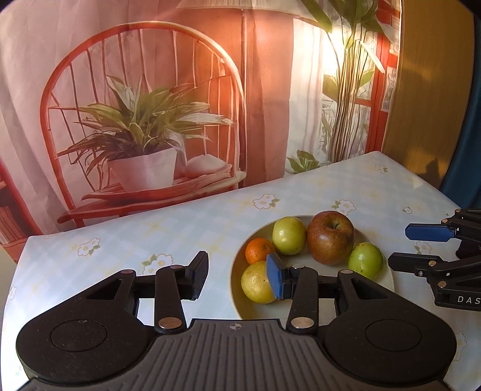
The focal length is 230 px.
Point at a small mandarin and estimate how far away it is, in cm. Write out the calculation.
Location: (259, 249)
Opposite edges: (244, 253), (274, 245)
Span in pixels = sqrt((274 - 244)^2 + (253 - 245)^2) = 31 px
Real span ≈ 3.6 cm
Distance = focal length * real span / span in pixels = 230 * 3.6 / 31 = 26.7 cm
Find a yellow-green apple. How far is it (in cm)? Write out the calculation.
Location: (289, 235)
Opposite edges: (289, 216), (289, 255)
Span in pixels = 255 - 216 = 39 px
Real span ≈ 4.7 cm
Distance = focal length * real span / span in pixels = 230 * 4.7 / 39 = 27.7 cm
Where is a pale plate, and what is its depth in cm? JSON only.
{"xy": [261, 312], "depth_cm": 22.2}
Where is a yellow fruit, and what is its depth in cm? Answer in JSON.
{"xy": [255, 284], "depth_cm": 21.1}
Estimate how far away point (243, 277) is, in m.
0.22
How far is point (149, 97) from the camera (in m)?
0.34
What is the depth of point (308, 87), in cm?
44.0
